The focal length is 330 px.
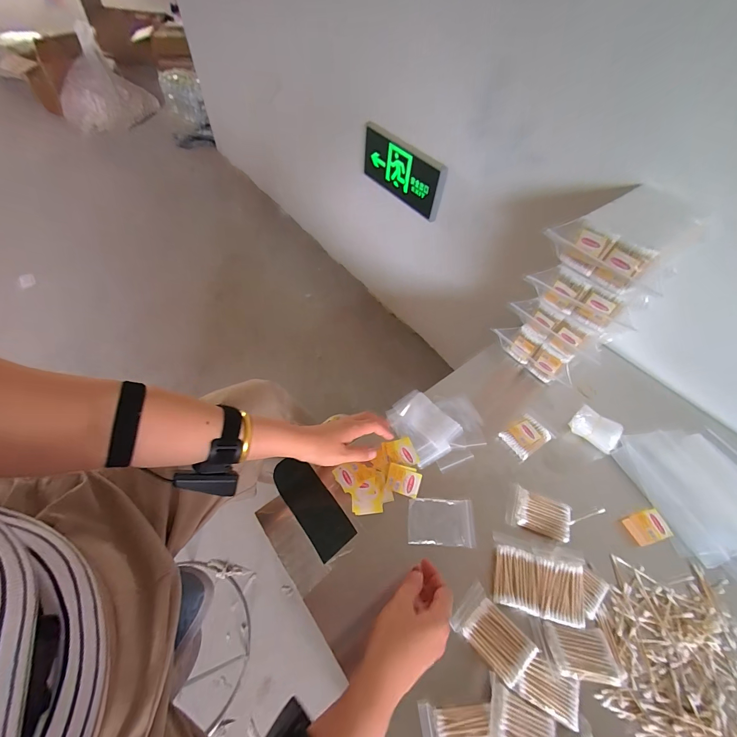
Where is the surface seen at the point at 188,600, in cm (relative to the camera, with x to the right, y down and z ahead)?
(-24.1, 31.0, 44.0)

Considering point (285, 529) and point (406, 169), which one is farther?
point (406, 169)

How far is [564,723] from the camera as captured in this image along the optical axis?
1.234 feet

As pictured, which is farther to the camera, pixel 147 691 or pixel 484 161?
pixel 484 161

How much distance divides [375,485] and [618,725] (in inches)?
15.49

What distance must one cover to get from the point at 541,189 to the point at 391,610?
0.863m

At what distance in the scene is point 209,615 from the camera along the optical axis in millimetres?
774

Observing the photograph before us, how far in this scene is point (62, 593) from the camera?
0.269m

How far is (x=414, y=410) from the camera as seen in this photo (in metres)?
0.610

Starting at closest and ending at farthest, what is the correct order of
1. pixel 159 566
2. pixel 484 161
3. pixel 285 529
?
1. pixel 159 566
2. pixel 285 529
3. pixel 484 161

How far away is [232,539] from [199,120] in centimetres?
256.4

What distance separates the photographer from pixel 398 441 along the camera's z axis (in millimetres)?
572

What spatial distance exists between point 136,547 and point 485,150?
93.7 centimetres

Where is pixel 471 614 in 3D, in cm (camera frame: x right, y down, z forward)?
(13.5, 32.4, 43.4)

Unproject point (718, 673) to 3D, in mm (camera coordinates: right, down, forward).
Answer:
(439, 382, 413)

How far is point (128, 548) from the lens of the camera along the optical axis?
379mm

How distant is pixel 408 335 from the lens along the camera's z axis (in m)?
1.283

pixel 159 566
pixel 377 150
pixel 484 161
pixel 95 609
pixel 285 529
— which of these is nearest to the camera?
pixel 95 609

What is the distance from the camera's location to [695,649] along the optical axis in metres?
0.423

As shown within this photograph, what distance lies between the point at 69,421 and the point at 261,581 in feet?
2.454

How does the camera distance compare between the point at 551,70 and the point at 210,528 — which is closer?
the point at 551,70

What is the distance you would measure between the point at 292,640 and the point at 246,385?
2.002ft

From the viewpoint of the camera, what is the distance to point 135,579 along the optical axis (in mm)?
362
